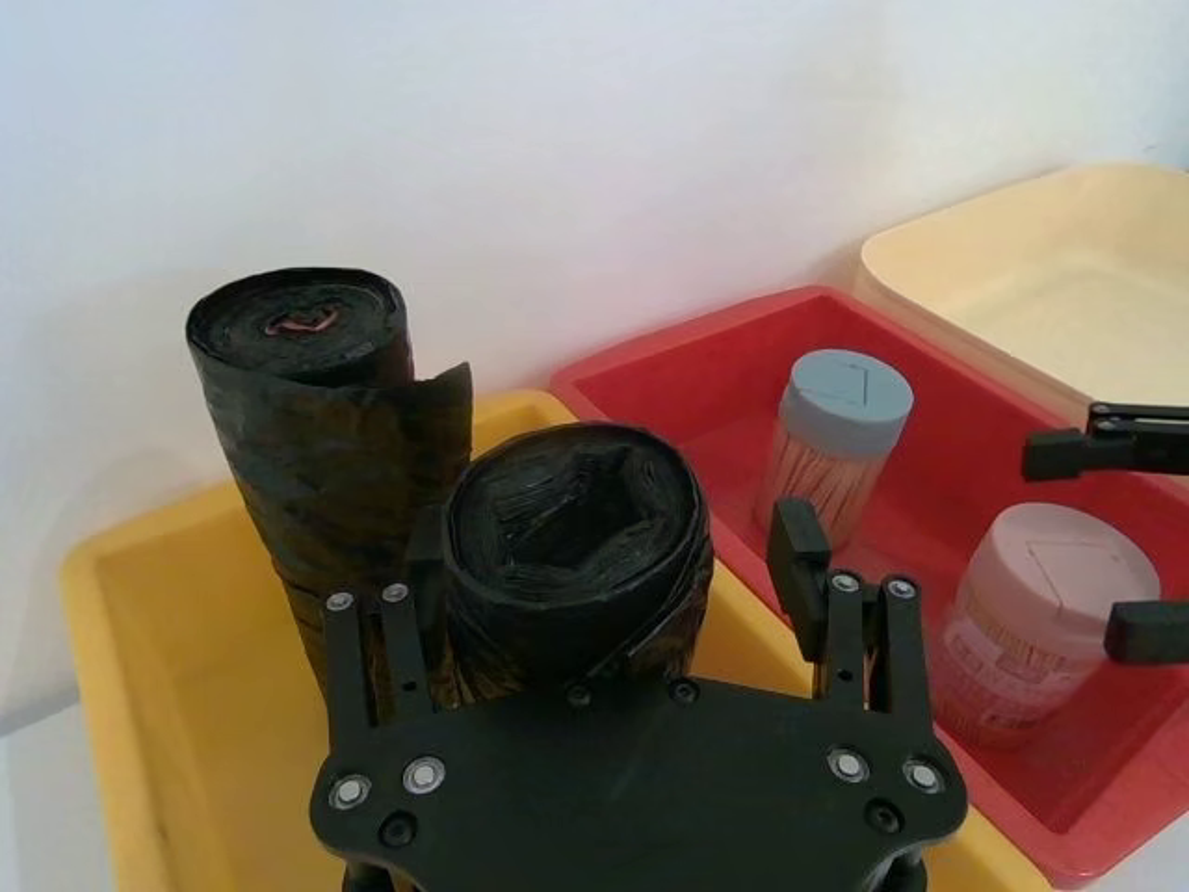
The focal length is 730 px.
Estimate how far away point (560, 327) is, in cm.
31.7
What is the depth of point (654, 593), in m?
0.114
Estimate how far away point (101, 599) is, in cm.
21.6
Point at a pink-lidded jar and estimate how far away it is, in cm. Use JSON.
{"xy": [1017, 645], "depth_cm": 23.7}
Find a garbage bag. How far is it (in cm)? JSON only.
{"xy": [340, 445], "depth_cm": 15.4}
